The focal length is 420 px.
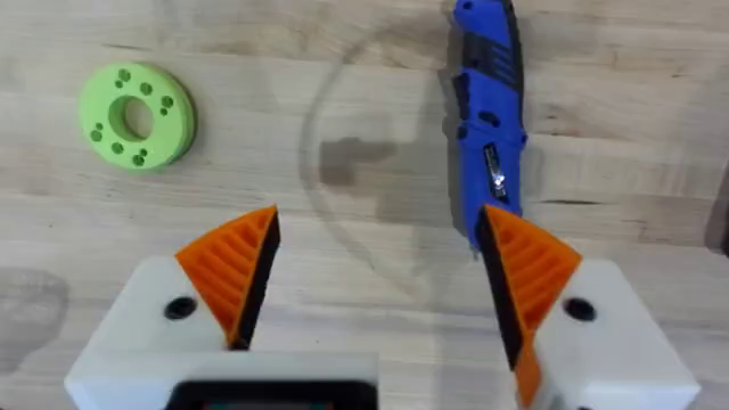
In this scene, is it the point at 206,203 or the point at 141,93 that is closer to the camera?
the point at 141,93

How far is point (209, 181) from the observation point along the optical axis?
1.236 feet

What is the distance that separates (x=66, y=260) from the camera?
0.399 m

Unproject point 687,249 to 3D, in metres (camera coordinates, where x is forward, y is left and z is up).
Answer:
(0.387, -0.296, -0.048)

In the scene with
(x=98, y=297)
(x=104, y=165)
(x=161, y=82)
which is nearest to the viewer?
(x=161, y=82)

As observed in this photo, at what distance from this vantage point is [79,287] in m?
0.406

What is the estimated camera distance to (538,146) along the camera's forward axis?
0.364 metres

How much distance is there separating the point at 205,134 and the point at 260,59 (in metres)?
0.082

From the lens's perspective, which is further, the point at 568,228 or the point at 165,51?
the point at 568,228

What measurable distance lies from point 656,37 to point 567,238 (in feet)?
0.600

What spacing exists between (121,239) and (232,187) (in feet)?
0.400

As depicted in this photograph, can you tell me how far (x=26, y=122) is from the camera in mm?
365

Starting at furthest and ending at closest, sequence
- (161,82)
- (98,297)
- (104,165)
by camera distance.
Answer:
(98,297) > (104,165) > (161,82)

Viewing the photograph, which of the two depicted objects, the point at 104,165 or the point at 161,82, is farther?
the point at 104,165

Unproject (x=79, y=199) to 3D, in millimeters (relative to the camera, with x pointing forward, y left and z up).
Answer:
(383, 267, -1)

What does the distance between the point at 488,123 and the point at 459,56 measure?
6.7 centimetres

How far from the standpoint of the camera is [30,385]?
438mm

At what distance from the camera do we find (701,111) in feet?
1.164

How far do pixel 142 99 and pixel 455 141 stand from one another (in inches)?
10.30

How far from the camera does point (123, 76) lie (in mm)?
338

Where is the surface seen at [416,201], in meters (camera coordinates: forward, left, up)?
(0.378, -0.042, -0.002)

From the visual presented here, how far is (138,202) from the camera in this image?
383 mm

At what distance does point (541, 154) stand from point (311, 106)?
8.07 inches
